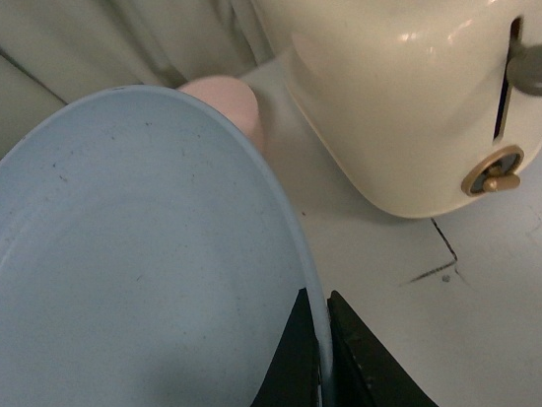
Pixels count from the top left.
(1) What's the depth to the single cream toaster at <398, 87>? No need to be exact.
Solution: Maybe 17 centimeters.
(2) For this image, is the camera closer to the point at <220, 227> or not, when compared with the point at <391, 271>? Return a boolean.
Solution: true
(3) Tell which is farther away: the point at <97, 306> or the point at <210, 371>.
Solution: That's the point at <97, 306>.
